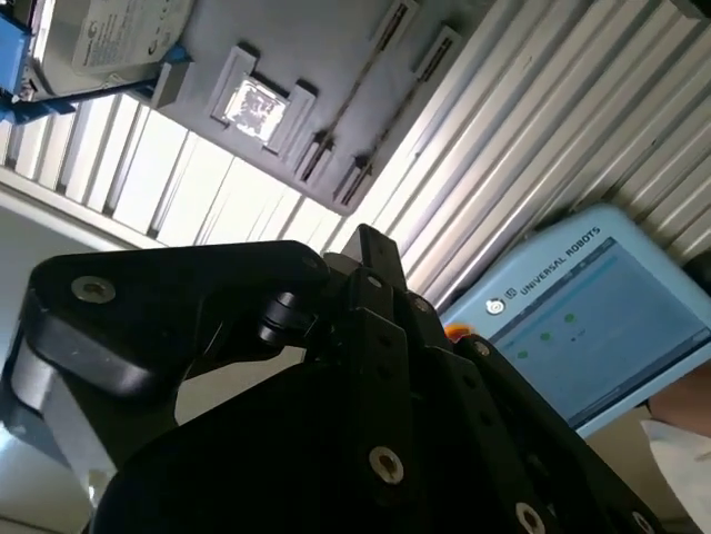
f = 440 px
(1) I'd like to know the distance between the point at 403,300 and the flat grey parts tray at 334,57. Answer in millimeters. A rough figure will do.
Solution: Somewhere around 246 mm.
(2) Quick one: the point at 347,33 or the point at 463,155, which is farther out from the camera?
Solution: Farther: the point at 463,155
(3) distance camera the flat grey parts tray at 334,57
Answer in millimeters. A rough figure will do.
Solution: Close to 309 mm.
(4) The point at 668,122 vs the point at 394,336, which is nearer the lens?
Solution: I'd say the point at 394,336.
